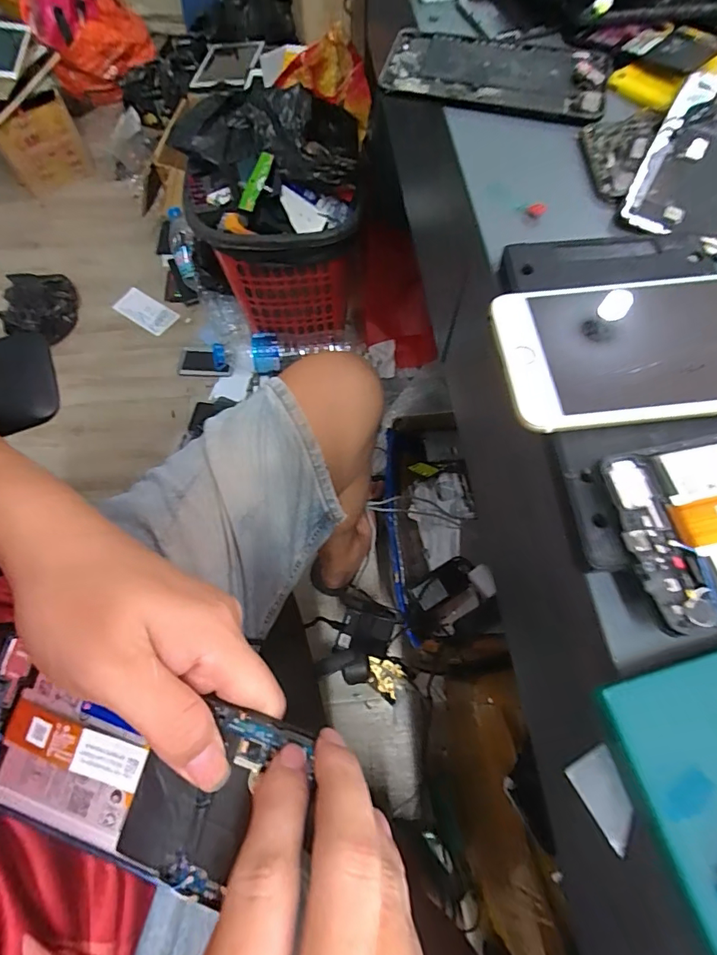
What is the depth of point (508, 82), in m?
0.32
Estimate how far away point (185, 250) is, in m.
1.03
